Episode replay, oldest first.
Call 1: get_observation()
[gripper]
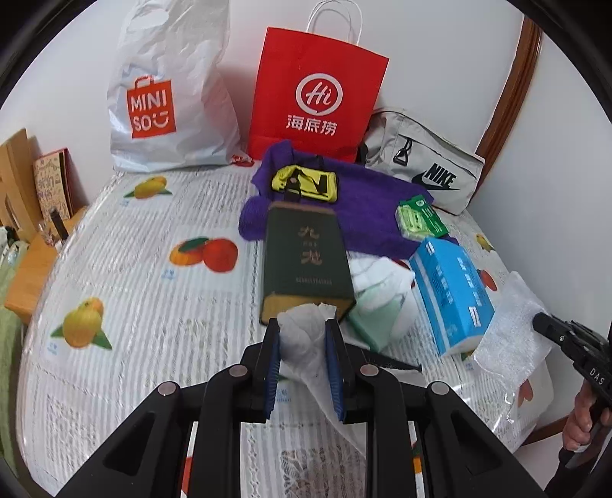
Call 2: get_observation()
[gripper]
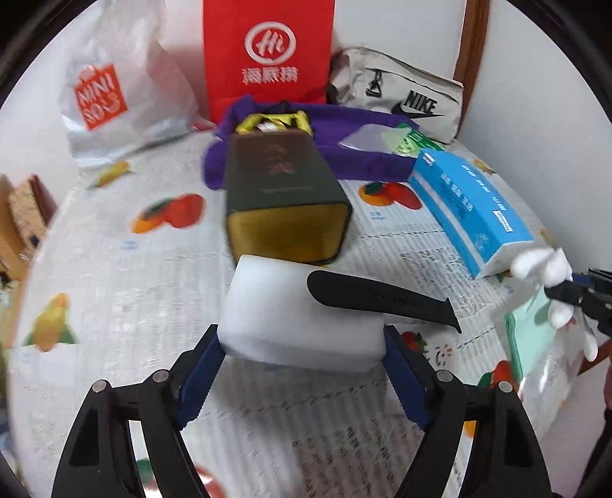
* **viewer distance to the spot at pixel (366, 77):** 343 millimeters
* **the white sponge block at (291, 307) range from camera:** 110 millimeters
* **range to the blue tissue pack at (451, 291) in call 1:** 242 millimeters
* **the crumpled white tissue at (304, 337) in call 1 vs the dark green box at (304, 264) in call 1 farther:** The dark green box
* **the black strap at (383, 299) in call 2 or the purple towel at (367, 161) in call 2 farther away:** The purple towel
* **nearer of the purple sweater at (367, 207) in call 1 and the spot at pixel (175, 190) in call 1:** The spot at pixel (175, 190) in call 1
